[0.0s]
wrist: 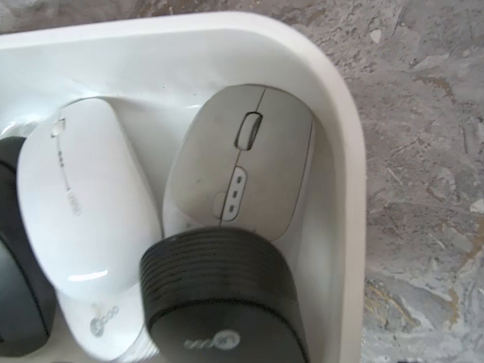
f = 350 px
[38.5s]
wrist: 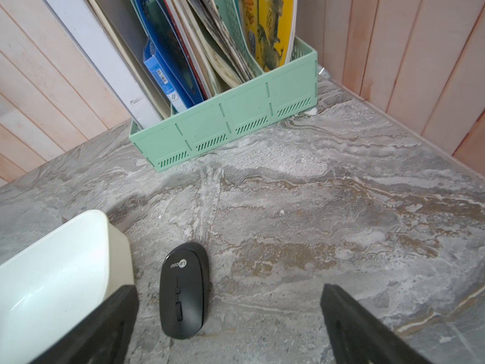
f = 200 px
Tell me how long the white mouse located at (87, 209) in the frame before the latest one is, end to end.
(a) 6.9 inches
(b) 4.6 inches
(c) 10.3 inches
b
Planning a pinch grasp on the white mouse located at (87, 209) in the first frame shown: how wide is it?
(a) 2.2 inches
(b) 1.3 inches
a
